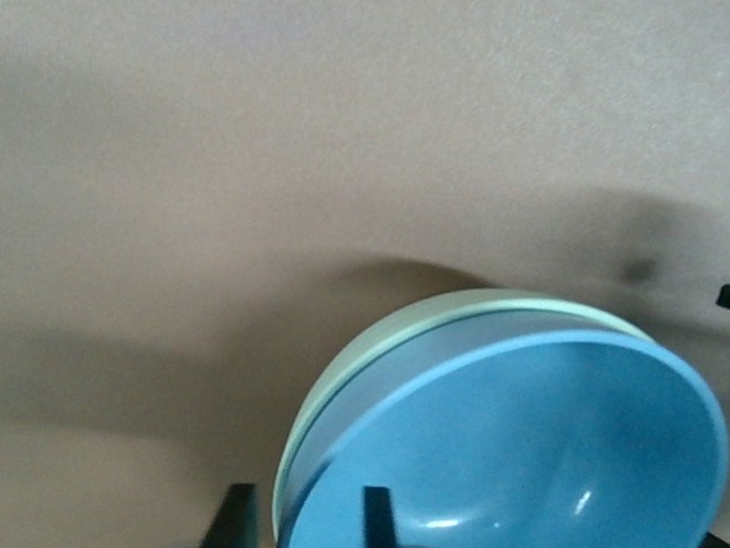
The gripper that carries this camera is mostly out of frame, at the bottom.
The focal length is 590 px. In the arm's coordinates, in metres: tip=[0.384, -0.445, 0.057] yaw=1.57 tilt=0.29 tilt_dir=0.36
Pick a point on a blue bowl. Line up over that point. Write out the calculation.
Blue bowl: at (549, 444)
Where the gripper would land: (299, 419)
Error right in the image ≈ 0.089 m
Error up in the image ≈ -0.005 m
Image right, in the arm's axes = (cos(yaw), sin(yaw)) = (cos(1.57), sin(1.57)) = (0.001, 1.000)
Image up, in the arm's axes = (-sin(yaw), cos(yaw)) = (-1.000, 0.001)
Move = error right * image right + error up * image up = 0.089 * (0.001, 1.000) + (-0.005) * (-1.000, 0.001) = (0.005, 0.089) m
New position = tip + move = (0.384, -0.445) + (0.005, 0.089) = (0.389, -0.356) m
Distance to move = sqrt(0.005^2 + 0.089^2) = 0.089 m
Lined up already (within 0.02 m)? 0.089 >= 0.02, so no
